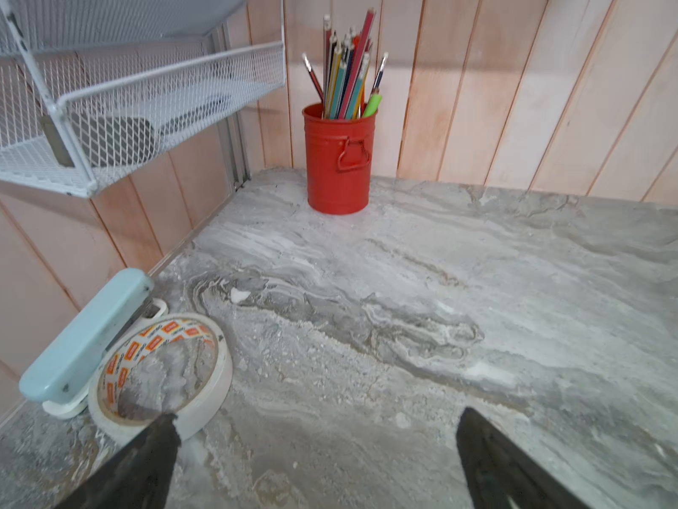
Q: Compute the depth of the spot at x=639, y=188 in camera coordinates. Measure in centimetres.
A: 45.4 cm
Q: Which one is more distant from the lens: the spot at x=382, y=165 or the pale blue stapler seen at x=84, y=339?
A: the spot at x=382, y=165
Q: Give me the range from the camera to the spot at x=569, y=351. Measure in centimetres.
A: 24.0 cm
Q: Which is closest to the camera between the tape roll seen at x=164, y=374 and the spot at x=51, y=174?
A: the spot at x=51, y=174
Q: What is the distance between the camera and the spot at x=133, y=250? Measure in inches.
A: 13.4 in
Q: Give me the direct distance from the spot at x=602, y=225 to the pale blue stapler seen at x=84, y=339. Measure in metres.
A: 0.543 m
